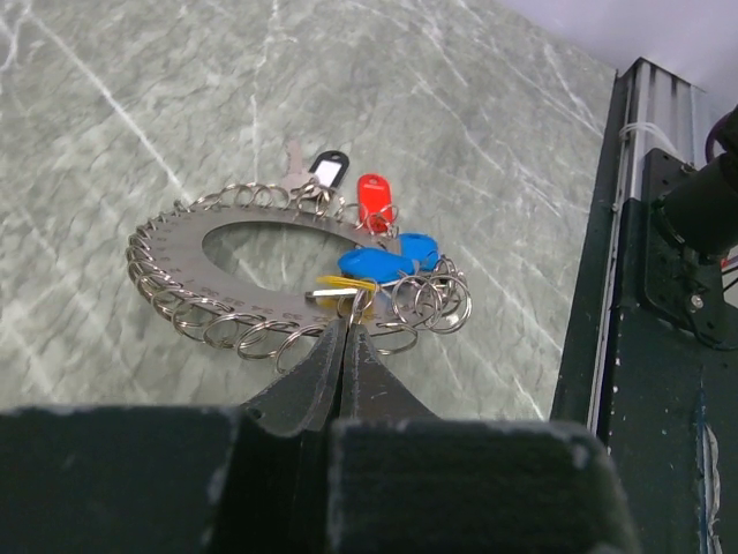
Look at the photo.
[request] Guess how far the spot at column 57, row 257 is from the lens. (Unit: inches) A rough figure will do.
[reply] 9 inches
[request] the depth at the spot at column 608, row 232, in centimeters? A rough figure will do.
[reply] 37 centimeters
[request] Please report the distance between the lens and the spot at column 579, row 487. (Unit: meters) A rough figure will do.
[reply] 0.03 meters
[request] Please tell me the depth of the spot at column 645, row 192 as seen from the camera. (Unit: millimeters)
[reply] 392 millimeters
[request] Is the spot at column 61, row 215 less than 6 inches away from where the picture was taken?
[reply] nope
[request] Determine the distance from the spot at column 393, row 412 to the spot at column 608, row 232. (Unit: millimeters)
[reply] 351 millimeters
